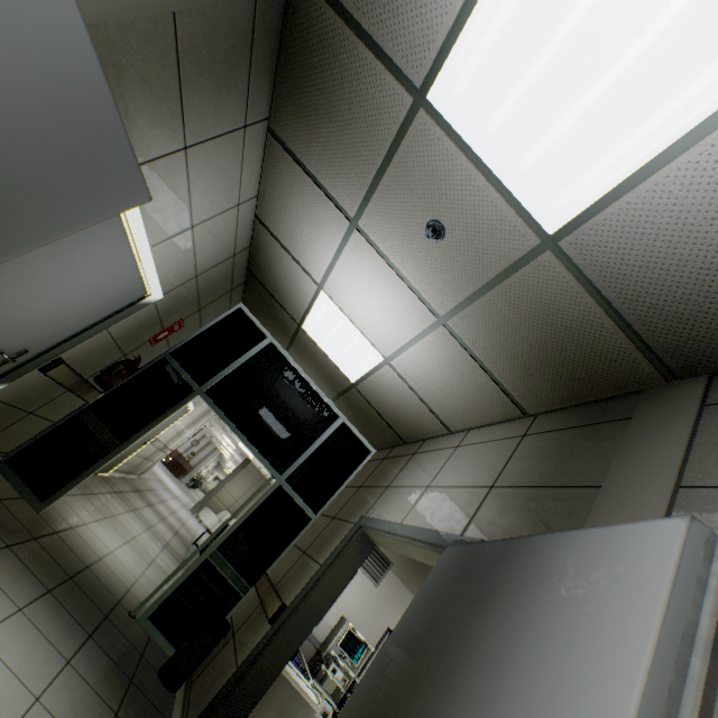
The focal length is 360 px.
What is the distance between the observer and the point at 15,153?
1293 mm

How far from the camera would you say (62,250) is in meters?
2.28

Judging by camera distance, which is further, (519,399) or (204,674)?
(204,674)

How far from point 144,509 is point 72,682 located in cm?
680

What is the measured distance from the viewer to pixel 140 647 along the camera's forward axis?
349 centimetres

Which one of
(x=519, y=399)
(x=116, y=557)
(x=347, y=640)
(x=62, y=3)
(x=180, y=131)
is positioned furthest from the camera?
(x=347, y=640)

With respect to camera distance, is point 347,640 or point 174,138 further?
point 347,640

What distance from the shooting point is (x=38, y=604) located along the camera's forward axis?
2.72m

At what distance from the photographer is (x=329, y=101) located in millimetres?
2232

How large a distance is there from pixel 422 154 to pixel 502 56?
578 mm

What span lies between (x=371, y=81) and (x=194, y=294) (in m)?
2.97

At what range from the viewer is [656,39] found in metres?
1.22

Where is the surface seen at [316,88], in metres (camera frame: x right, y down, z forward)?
(-0.26, -1.69, 2.23)

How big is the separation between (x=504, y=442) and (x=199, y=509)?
56.2ft

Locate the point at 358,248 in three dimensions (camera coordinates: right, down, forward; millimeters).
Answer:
(-5, -887, 2883)

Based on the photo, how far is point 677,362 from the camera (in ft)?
5.92

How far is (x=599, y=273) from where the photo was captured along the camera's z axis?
5.88ft

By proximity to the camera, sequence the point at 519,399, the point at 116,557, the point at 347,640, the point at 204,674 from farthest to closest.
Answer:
1. the point at 347,640
2. the point at 116,557
3. the point at 204,674
4. the point at 519,399

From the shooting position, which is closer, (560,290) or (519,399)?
(560,290)

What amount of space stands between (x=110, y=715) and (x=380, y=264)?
12.2 feet

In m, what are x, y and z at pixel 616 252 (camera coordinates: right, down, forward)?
(1.21, -0.50, 1.69)

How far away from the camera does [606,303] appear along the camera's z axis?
1.87 meters

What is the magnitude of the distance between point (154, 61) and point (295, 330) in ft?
10.2
